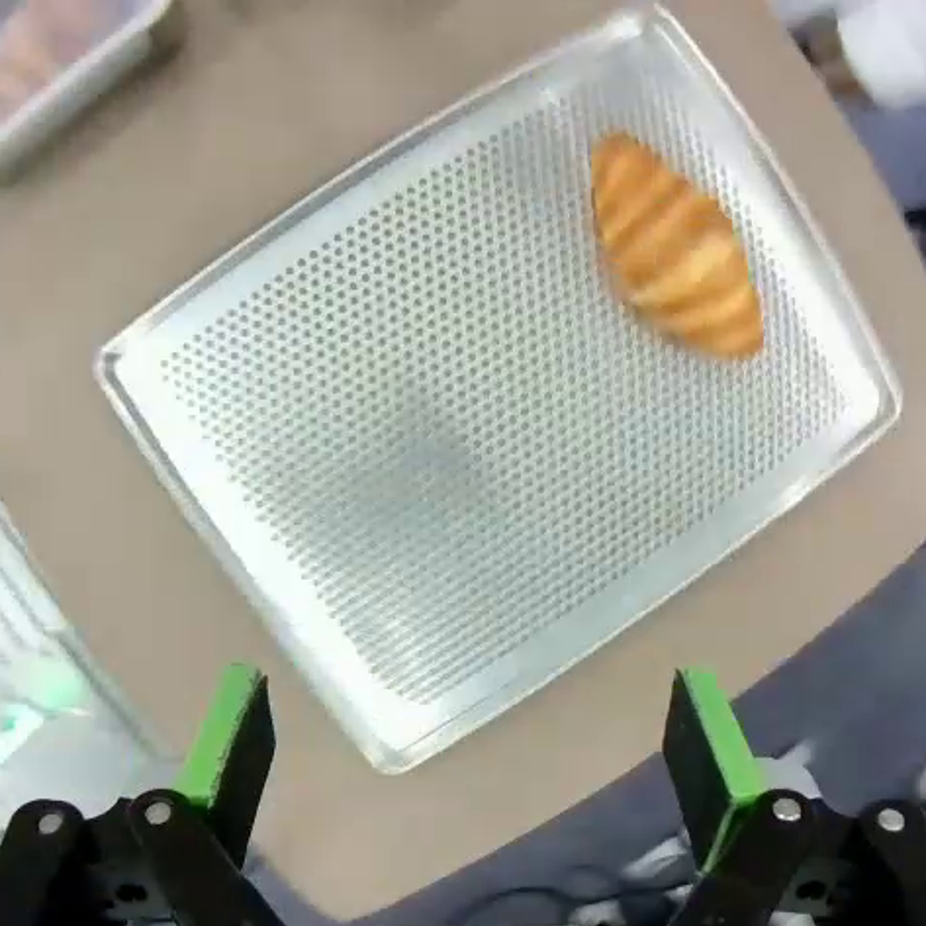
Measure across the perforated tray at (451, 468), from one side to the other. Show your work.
True span: about 31.0 cm
Edge pixels: (361, 165), (661, 601)
Span in the image = sqrt((661 - 361)^2 + (601 - 165)^2) = 529 px
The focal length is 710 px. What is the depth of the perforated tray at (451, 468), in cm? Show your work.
Distance from the camera = focal length * true span / span in the image = 710 * 31.0 / 529 = 41.6 cm
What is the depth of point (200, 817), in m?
0.090
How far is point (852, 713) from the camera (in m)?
1.489
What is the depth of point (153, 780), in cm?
53.5
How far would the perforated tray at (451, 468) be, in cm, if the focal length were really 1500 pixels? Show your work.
Distance from the camera = focal length * true span / span in the image = 1500 * 31.0 / 529 = 87.9 cm
